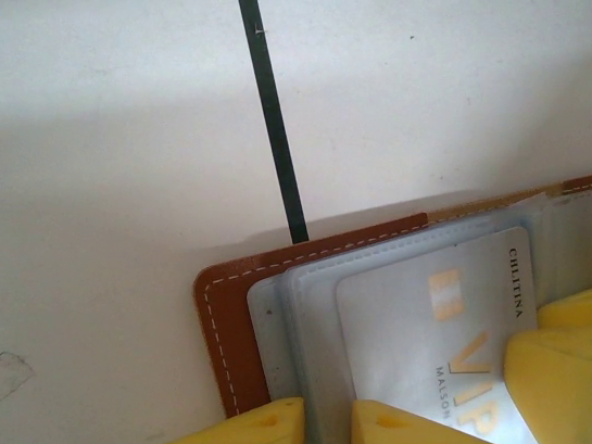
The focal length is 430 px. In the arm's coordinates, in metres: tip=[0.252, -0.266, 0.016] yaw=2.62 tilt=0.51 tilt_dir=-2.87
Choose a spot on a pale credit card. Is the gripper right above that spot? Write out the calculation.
Pale credit card: pixel (428, 320)
Spot straight below the gripper: (328, 419)
Offset right in the image ≈ 0.024 m
Offset up in the image ≈ 0.021 m
Image right, in the arm's axes = (cos(yaw), sin(yaw)) = (cos(2.62), sin(2.62)) = (-0.867, 0.498)
Image up, in the arm's axes = (-sin(yaw), cos(yaw)) = (-0.498, -0.867)
Move = offset right × image right + offset up × image up = 0.024 × (-0.867, 0.498) + 0.021 × (-0.498, -0.867) = (-0.031, -0.006) m
New position = tip + move = (0.252, -0.266) + (-0.031, -0.006) = (0.221, -0.272) m
Length of the move = √((-0.031)² + (-0.006)²) = 0.032 m
Lined up (within 0.02 m)? 0.032 ≥ 0.02, so no
